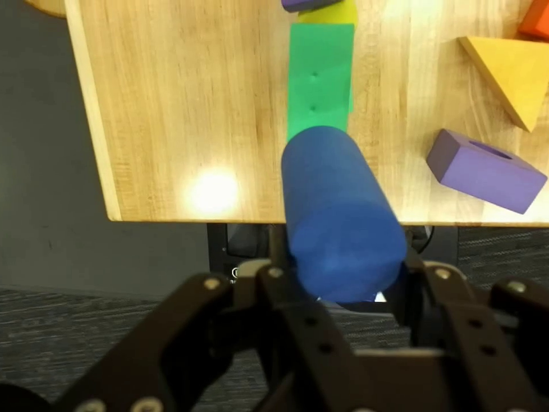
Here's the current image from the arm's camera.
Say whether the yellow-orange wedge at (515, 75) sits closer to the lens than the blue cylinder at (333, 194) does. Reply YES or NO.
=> NO
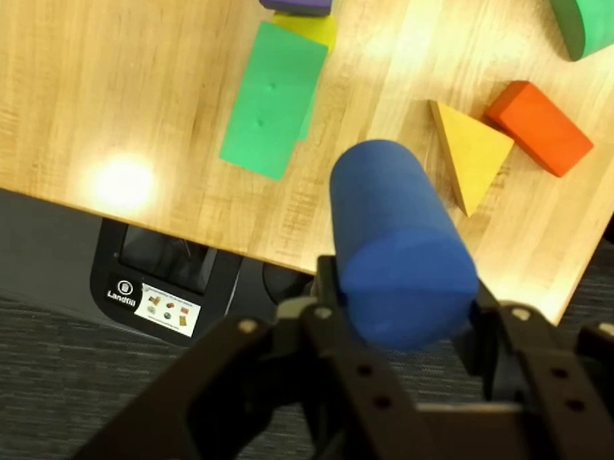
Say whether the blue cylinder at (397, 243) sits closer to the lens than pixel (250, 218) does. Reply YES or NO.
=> YES
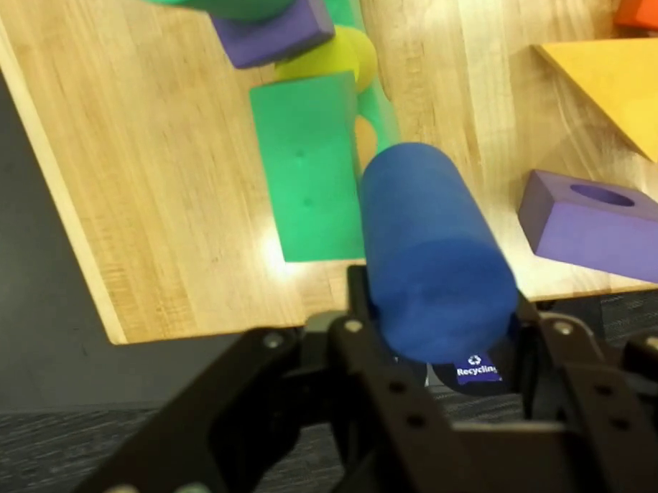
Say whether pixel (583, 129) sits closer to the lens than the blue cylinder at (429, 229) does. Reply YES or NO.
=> NO
